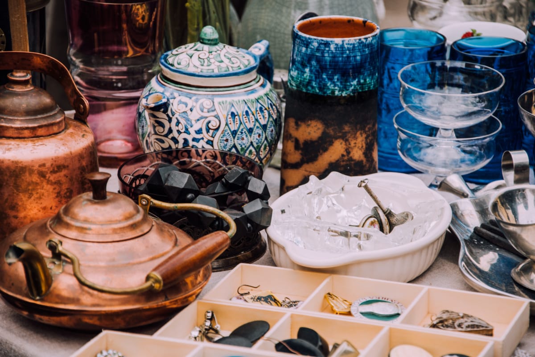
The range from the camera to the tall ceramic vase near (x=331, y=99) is 1.2 m.
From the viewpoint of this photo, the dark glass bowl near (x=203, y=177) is 1.2 m away.
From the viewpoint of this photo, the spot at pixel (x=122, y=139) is 1.4 m away.
